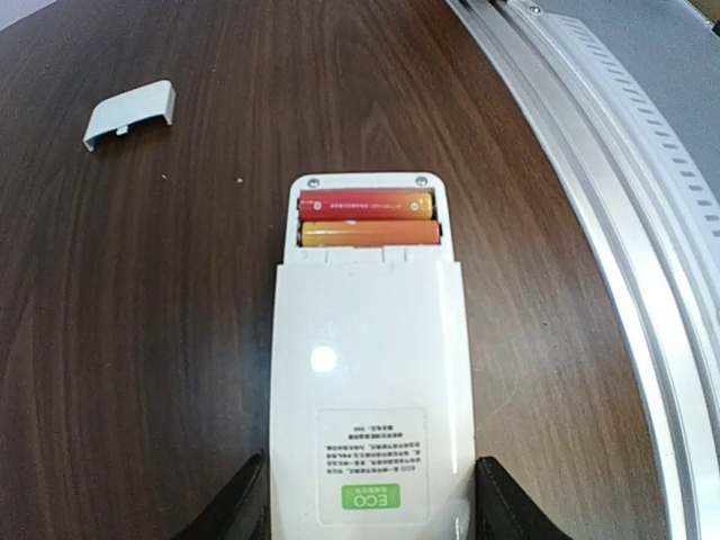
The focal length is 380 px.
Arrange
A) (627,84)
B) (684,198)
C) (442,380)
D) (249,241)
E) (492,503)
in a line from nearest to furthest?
(492,503) < (442,380) < (249,241) < (684,198) < (627,84)

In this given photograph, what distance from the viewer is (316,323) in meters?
0.103

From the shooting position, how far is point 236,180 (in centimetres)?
16.2

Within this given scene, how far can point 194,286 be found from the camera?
0.141m

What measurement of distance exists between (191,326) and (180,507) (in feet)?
0.225

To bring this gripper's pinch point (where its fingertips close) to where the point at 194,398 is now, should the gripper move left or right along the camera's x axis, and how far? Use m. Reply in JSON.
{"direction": "left", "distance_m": 0.065}

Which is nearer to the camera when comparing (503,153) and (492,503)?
(492,503)

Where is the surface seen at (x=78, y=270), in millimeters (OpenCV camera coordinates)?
(-137, -5, 142)

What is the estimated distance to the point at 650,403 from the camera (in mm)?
126

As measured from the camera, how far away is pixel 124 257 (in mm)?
145

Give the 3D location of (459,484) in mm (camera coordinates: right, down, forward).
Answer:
(23, 53, 87)

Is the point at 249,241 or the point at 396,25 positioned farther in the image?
the point at 396,25

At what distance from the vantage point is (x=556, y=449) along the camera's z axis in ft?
0.392

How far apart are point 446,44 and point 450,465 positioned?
24.4 centimetres

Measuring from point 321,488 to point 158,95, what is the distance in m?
0.213

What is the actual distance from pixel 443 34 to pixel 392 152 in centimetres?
12.9

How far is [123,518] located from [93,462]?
2.5cm

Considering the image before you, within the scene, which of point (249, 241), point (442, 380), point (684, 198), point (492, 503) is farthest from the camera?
point (684, 198)

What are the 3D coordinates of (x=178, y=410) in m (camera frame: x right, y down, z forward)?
(-0.070, 0.047, 0.121)

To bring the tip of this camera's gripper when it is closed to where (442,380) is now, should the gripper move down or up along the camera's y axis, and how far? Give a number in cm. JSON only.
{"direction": "up", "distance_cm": 2.7}

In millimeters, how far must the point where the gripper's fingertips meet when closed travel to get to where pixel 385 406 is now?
21

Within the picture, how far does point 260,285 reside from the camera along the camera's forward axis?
142 mm

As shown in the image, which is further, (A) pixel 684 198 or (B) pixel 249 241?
(A) pixel 684 198

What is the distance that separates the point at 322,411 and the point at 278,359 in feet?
0.060

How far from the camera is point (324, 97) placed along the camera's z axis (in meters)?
0.188

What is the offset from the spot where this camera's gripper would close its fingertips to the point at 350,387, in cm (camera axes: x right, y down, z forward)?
(-0.6, -2.5, 0.3)

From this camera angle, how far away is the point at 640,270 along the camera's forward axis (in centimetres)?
15.2
